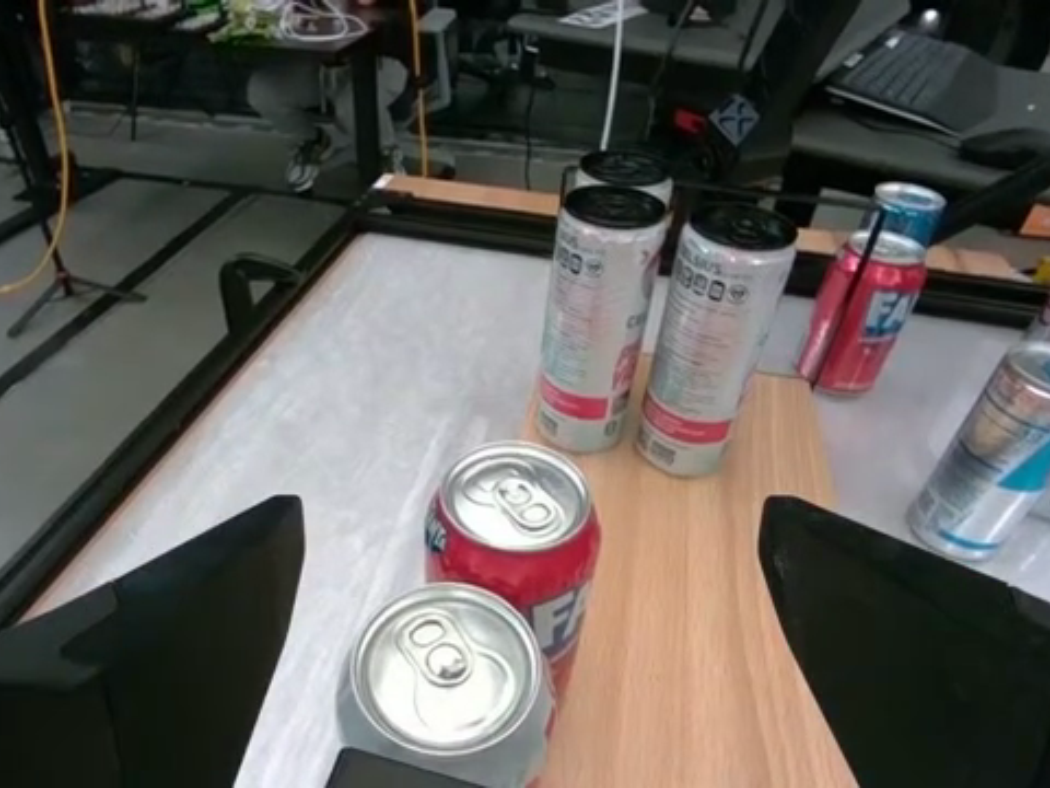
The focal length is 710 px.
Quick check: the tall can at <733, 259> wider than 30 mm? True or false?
True.
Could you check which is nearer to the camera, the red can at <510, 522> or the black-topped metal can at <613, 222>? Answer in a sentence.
It's the red can.
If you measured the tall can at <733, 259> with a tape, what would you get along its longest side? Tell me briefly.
Looks like 158 mm.
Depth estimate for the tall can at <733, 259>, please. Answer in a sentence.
It's about 340 mm away.
